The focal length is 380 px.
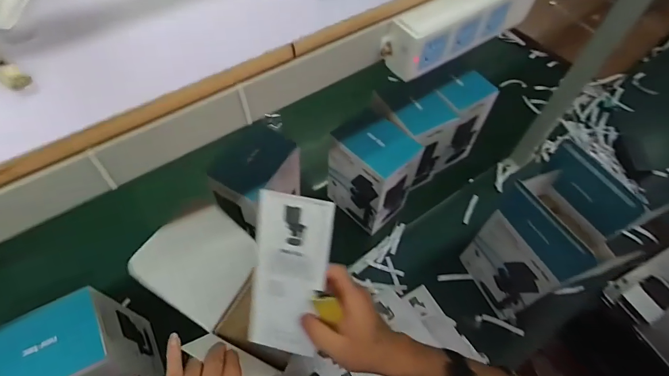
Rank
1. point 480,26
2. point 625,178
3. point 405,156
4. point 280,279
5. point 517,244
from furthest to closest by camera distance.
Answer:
point 625,178 → point 405,156 → point 517,244 → point 280,279 → point 480,26

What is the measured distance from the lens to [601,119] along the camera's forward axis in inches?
41.92

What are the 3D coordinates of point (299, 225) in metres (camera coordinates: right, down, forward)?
(-0.036, 0.038, 0.385)

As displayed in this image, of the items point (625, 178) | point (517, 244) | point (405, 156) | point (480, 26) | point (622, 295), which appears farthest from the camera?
point (625, 178)

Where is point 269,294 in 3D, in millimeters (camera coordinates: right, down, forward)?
(-70, 115, 410)

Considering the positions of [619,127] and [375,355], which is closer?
[375,355]

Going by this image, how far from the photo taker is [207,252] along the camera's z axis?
1.892 feet

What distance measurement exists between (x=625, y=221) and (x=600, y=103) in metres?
0.71

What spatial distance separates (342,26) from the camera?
0.982 feet

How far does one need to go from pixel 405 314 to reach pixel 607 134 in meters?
0.78

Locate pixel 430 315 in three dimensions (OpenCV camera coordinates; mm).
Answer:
(197, 263, 779)

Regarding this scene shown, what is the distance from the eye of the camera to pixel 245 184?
70.8cm

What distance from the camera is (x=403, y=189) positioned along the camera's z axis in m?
0.83

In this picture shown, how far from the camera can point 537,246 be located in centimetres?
58.6

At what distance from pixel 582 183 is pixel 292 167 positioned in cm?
50.6

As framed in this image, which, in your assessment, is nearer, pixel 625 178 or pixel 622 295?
pixel 622 295

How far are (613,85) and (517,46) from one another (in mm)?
306

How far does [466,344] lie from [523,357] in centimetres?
56.3

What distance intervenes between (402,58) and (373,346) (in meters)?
0.28

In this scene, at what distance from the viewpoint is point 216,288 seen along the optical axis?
1.910ft

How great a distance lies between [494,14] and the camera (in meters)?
0.36

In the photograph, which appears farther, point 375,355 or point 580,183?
point 580,183

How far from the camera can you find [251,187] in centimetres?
71.4
